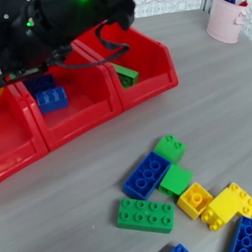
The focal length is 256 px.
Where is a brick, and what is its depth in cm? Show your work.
Pixel: (146, 214)
Edge pixels: (118, 212), (173, 219)
Apparent span = √((173 − 118)² + (219 − 212)²) = 55 px
Actual span ≈ 6.4 cm
Depth = focal length × actual span ÷ apparent span = 256 × 6.4 ÷ 55 = 29.8 cm
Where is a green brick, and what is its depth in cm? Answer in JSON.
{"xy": [127, 74], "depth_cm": 40.9}
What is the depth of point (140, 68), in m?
0.458
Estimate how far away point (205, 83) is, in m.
0.464
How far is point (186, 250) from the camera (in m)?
0.261
